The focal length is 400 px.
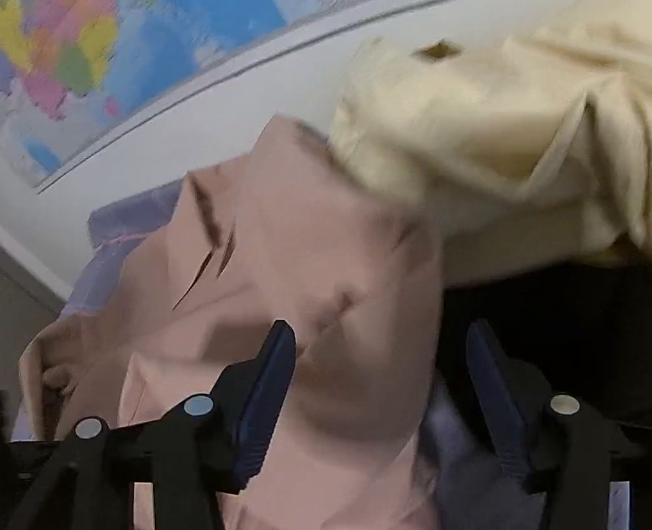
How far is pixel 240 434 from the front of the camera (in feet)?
0.245

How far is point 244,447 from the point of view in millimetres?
74

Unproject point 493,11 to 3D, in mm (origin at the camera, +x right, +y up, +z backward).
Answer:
(103, 162, -199)

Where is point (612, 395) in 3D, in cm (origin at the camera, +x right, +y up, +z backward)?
(12.8, -6.4, -14.1)

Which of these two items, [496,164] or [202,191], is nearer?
[496,164]

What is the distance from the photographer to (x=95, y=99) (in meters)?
0.404

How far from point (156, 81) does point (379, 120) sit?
305mm

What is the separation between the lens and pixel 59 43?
13.27 inches

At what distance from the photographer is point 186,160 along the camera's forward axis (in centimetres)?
44.7

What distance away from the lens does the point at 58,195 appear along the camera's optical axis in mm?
693

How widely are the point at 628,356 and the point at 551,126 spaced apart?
11.2 cm

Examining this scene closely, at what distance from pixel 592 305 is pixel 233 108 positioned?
1.109 feet

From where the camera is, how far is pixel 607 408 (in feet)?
0.463

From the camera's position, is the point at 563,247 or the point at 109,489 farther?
the point at 563,247

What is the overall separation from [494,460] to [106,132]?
54.6 centimetres

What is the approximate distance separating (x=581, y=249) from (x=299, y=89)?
0.257 metres

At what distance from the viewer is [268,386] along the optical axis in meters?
0.093

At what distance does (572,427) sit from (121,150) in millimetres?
560

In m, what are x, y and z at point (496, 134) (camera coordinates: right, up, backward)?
(0.061, 0.047, -0.128)

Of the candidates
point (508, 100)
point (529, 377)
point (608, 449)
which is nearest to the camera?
point (608, 449)

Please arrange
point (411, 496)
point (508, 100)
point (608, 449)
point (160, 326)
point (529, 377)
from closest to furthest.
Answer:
point (608, 449), point (529, 377), point (508, 100), point (411, 496), point (160, 326)

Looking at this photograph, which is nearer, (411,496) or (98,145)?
(411,496)

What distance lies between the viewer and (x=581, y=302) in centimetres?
16.3
